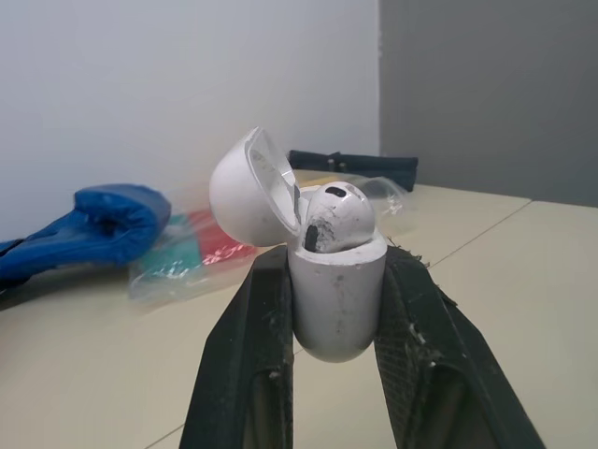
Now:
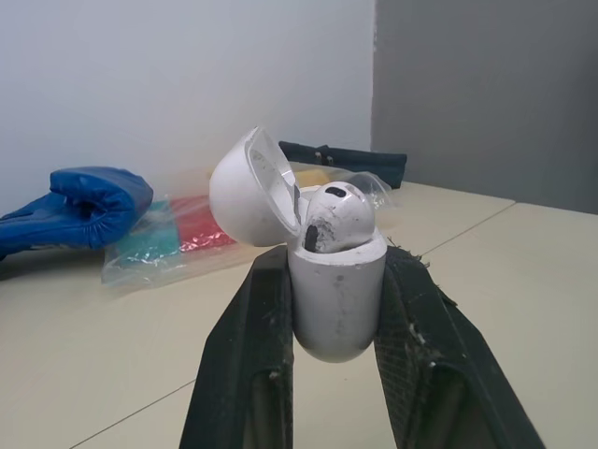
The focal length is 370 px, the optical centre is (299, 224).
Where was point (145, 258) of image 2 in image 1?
[170, 273]
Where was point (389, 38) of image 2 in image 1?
[394, 43]
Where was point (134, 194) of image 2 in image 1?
[155, 209]
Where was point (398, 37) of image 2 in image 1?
[403, 42]
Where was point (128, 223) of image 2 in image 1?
[151, 238]
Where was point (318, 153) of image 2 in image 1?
[331, 160]
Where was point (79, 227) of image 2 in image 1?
[105, 245]
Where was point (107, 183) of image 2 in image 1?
[130, 200]
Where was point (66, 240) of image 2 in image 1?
[92, 258]
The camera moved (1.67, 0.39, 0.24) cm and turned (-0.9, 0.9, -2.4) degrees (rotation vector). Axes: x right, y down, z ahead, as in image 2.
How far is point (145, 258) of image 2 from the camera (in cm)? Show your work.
In image 1: (170, 273)
Lens distortion: small
Corrected for the turn = (170, 273) rotated by (0.9, -0.9, 2.4) degrees = (162, 262)
Shift in x = 162 - 145 = 17 px
Pixels from centre = 162 - 299 = -137 px
Depth = (focal length * move right - pixels from centre * move ahead) / shift = (370 * 1.67 - (-137) * 0.24) / 17 = (617.9 - (-32.88)) / 17 = 650.78 / 17 = 38.3 cm
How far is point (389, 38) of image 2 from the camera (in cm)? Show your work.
In image 1: (394, 43)
Lens distortion: small
Corrected for the turn = (394, 43) rotated by (0.9, -0.9, 2.4) degrees = (396, 41)
Shift in x = 396 - 389 = 7 px, too small to triangulate
Estimated depth ≈ 84.3 cm
